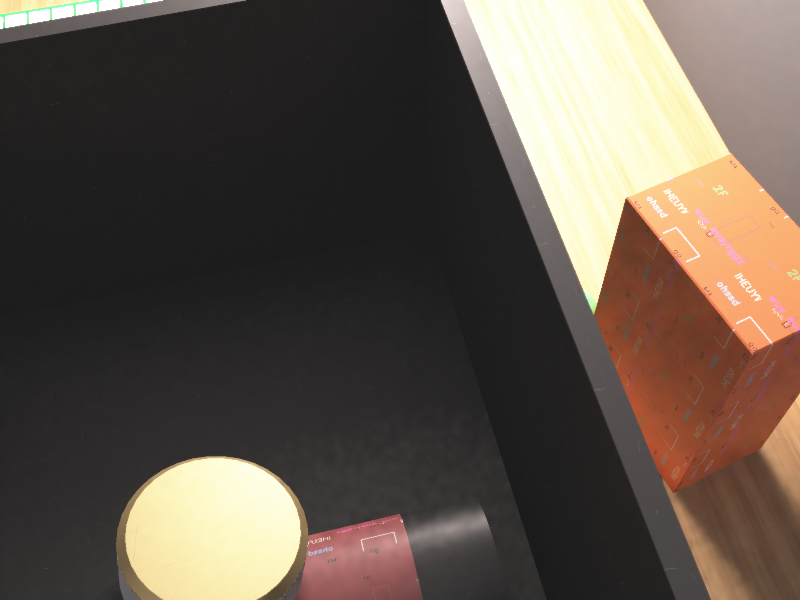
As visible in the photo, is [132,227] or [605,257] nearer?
[132,227]

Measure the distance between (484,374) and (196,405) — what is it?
0.180 metres

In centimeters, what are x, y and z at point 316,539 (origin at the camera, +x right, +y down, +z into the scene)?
(-4.2, 12.0, 47.2)

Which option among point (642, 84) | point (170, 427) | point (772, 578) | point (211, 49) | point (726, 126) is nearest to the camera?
point (211, 49)

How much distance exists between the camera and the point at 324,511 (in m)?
0.547

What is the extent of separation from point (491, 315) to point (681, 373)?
10.1cm

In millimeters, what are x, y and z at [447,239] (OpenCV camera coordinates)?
(30, -38, 589)

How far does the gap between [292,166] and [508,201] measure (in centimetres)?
19.9

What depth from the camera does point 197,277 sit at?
639 mm

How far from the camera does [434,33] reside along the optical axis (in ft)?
1.618

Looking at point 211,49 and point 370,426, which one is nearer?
point 211,49

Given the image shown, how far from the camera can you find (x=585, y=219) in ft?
2.168

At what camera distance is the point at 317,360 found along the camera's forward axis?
1.973 feet

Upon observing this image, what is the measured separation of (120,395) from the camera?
592mm

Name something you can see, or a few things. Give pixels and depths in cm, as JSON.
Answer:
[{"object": "can", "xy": [212, 534], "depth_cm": 42.1}]

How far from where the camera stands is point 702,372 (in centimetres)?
46.0

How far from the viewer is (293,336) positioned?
0.612m

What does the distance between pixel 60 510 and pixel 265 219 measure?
0.215 m
